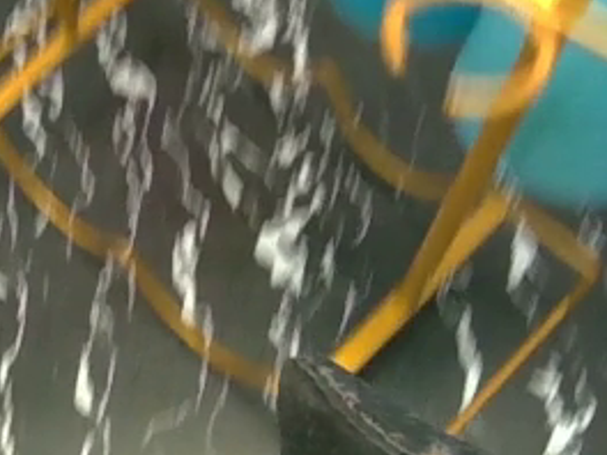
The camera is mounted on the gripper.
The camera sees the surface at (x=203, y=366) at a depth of 526 mm.
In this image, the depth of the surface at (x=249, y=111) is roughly 591 mm.
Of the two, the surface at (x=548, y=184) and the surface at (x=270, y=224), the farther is the surface at (x=270, y=224).
